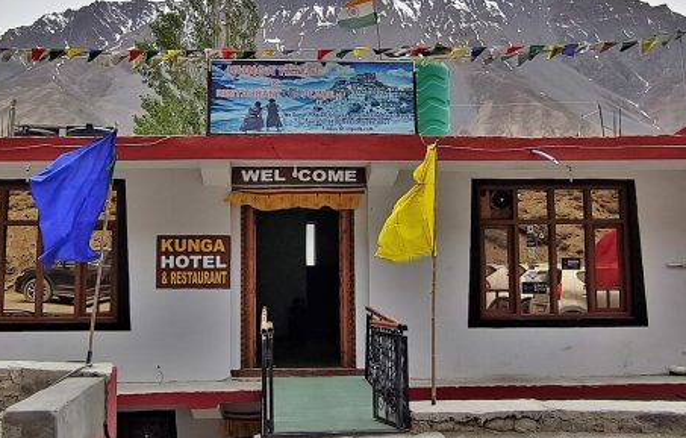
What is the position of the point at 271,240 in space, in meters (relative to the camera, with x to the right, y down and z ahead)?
(-1.11, 0.31, 13.12)

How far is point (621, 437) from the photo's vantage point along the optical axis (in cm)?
744

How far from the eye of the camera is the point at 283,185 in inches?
419

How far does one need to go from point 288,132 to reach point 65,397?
5.24 m

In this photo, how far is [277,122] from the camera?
36.4 ft

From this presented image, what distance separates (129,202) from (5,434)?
4.82 meters

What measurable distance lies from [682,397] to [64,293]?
329 inches

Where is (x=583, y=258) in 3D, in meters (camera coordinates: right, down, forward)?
(3.17, 0.50, 11.30)

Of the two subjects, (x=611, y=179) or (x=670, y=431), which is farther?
(x=611, y=179)

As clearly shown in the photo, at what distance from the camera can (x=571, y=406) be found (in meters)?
7.70

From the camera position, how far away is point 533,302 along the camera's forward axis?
11343mm

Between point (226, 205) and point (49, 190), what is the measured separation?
3159mm

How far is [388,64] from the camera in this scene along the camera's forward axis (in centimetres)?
1121

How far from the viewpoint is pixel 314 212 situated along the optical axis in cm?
1243

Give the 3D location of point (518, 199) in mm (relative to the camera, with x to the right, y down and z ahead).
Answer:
(2305, -273, 11169)

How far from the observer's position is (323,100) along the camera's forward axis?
1115 centimetres

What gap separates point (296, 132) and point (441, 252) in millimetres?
2437

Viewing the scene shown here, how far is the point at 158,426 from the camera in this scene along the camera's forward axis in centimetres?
1071

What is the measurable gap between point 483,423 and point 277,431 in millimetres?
1833

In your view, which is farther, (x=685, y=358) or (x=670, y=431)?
(x=685, y=358)
